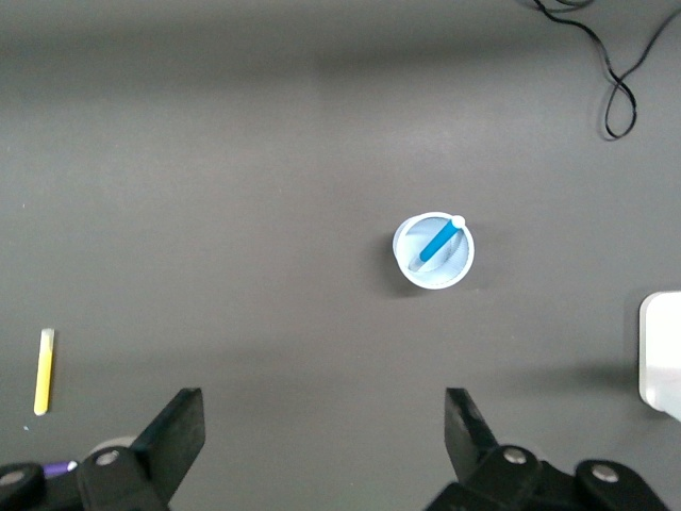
### Need depth of the spot at 250,389 from the camera.
Options: 27.7 centimeters | 60.4 centimeters
60.4 centimeters

### Need depth of the spot at 190,226 from the camera.
Options: 58.1 centimeters | 112.5 centimeters
58.1 centimeters

### Need depth of the spot at 474,440 from the camera.
Options: 11.4 centimeters | 24.9 centimeters | 54.2 centimeters
11.4 centimeters

### Need depth of the spot at 408,299 from the camera.
Options: 84.9 centimeters | 39.9 centimeters | 58.2 centimeters
58.2 centimeters

### Need depth of the spot at 268,290 from the camera.
Options: 365.0 centimeters | 198.5 centimeters | 58.7 centimeters | 107.9 centimeters
58.7 centimeters

